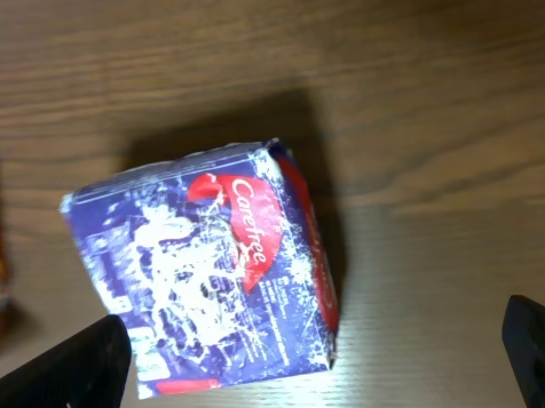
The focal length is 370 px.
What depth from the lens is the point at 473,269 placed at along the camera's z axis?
0.218 m

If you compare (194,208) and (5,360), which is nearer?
(194,208)

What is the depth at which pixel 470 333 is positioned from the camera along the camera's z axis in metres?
0.227

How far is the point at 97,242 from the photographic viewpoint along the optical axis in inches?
7.53

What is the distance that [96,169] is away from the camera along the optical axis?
25.0 cm

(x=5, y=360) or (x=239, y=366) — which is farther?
(x=5, y=360)

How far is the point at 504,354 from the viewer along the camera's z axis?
0.741ft

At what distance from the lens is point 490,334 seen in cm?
22.4

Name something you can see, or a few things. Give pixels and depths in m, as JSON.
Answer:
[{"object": "purple pack", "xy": [205, 282], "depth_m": 0.185}]

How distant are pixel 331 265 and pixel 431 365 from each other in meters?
0.095

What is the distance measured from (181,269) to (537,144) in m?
0.205

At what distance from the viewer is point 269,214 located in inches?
6.83

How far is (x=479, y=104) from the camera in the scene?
0.651 ft

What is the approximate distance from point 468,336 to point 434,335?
2.2 centimetres

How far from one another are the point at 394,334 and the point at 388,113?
14.1 centimetres

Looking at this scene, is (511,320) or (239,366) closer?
(511,320)

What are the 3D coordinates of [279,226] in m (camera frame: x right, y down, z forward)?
(0.004, 0.011, 0.174)

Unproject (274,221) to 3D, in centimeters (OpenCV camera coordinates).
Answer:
(0.1, 0.8, 17.4)
